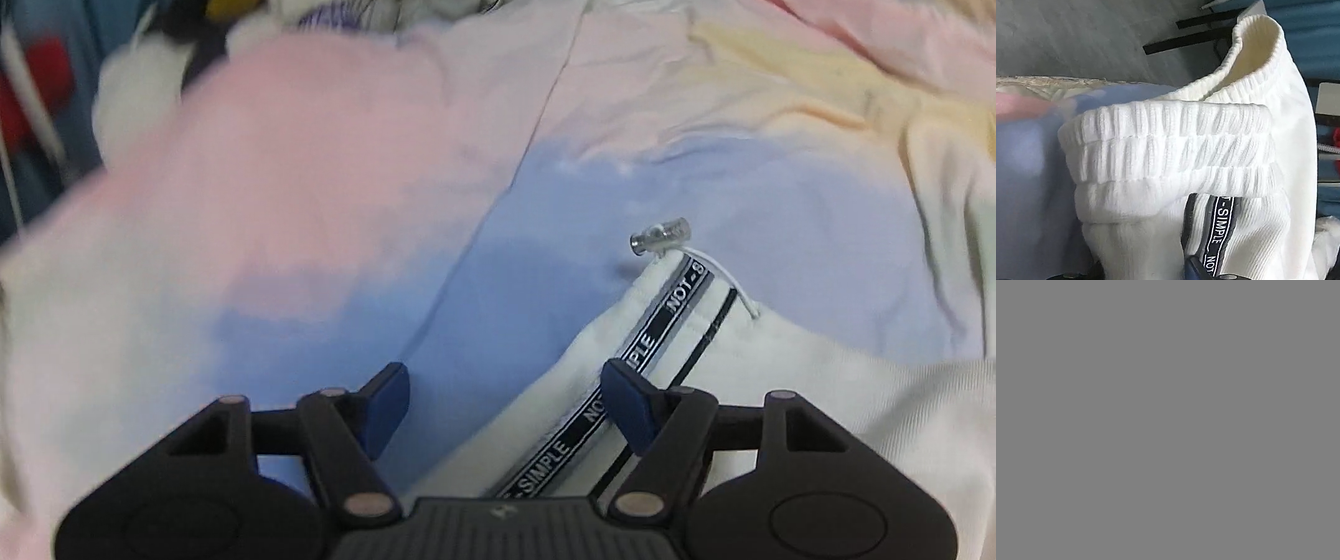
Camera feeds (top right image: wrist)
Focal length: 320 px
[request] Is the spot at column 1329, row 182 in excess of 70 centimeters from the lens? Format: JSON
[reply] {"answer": true}
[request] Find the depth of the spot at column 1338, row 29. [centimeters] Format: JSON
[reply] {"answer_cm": 142.8}
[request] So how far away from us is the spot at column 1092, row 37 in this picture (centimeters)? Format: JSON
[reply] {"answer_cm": 105.3}
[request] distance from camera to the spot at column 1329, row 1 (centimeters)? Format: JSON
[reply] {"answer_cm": 142.5}
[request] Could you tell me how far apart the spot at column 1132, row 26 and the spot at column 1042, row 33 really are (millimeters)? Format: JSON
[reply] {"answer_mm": 436}
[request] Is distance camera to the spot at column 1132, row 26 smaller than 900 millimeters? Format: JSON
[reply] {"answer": false}
